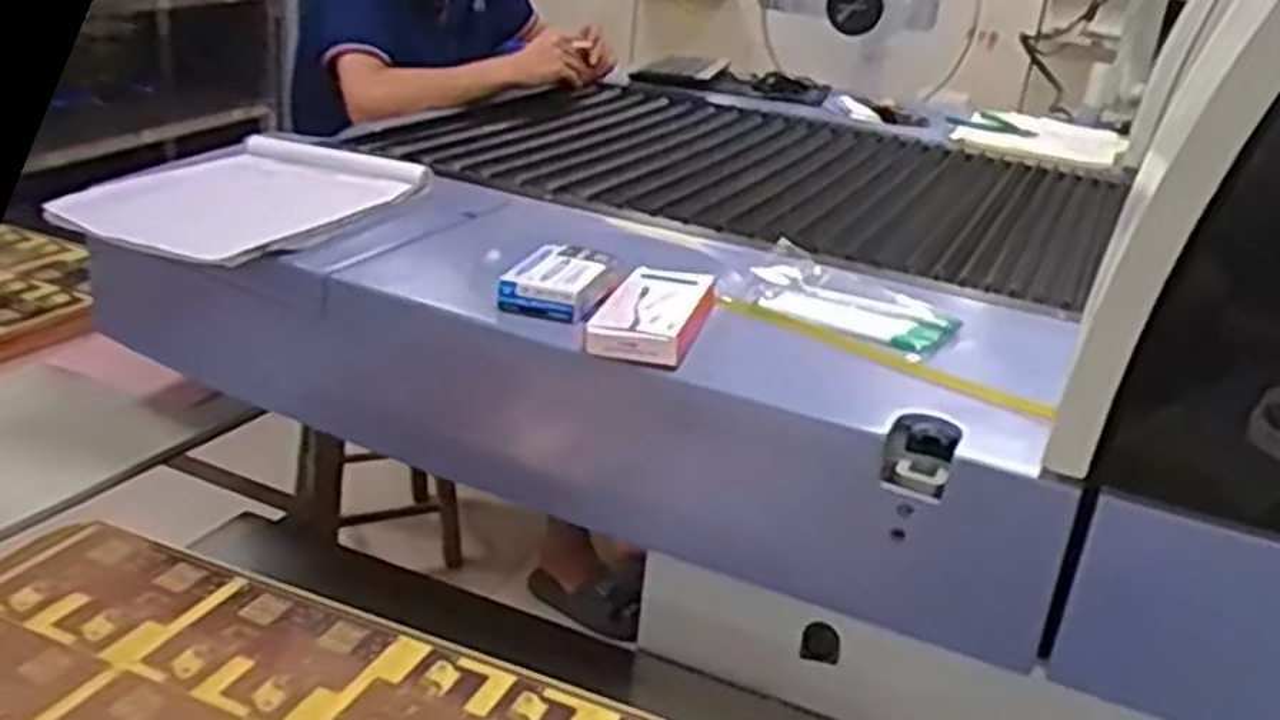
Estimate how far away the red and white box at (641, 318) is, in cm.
92.7
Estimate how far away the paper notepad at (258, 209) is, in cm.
110.0
